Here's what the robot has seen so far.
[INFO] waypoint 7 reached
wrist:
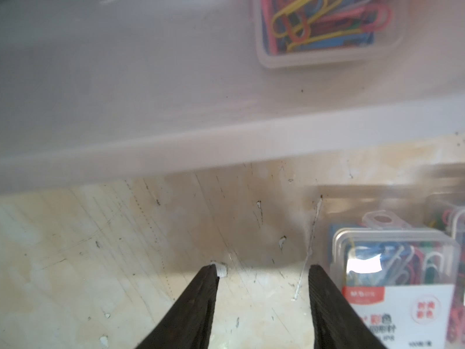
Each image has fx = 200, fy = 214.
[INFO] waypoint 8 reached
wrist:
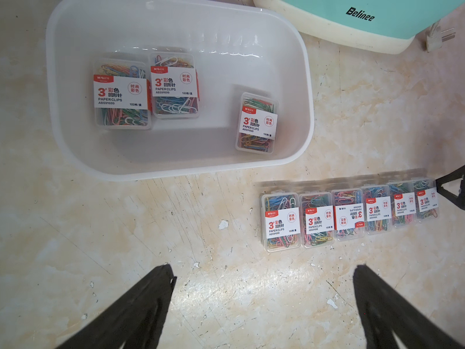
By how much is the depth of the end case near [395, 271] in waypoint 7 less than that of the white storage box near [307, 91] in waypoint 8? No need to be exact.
15 cm.
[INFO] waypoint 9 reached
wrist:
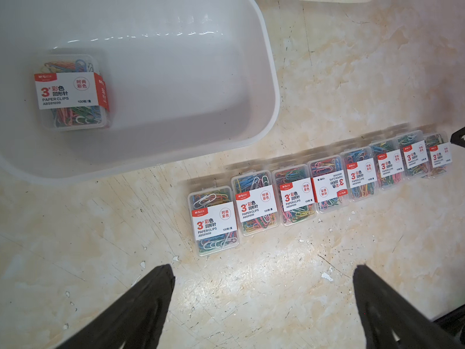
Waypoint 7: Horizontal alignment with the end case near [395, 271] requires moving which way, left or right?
Right.
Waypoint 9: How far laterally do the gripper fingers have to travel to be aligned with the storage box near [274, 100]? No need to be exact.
Right: 2 cm.
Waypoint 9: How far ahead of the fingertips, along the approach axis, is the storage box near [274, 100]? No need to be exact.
15 cm.
